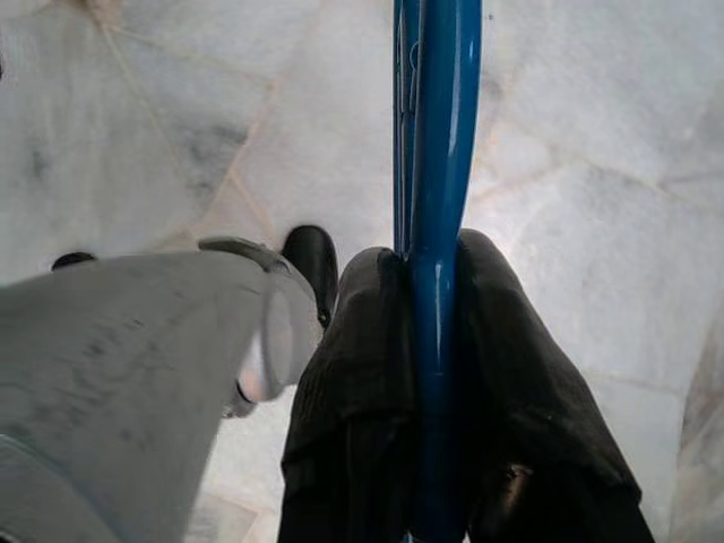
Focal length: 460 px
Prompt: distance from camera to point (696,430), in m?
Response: About 0.688 m from the camera.

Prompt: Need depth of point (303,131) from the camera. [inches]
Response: Roughly 23.6 in from the viewpoint.

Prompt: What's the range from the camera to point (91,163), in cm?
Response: I'd say 59.4 cm.

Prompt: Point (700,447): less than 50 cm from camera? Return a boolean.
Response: false

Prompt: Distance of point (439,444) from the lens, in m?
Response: The depth is 0.066 m.

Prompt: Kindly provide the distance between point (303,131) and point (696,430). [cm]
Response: About 72.1 cm, straight-line.

